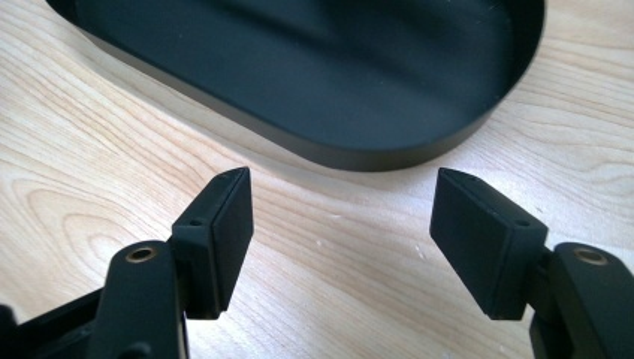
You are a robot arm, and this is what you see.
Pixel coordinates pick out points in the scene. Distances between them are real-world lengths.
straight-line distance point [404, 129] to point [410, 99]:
1.7 centimetres
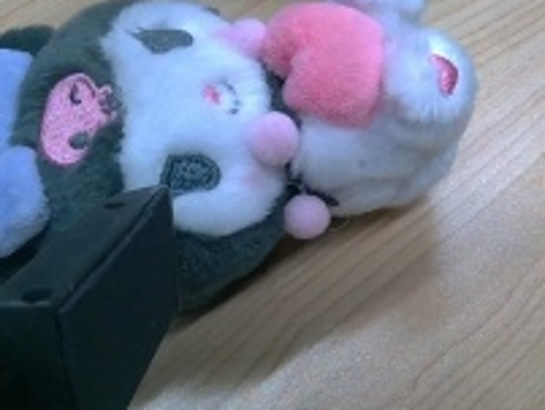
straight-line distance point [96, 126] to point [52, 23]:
11.9 centimetres
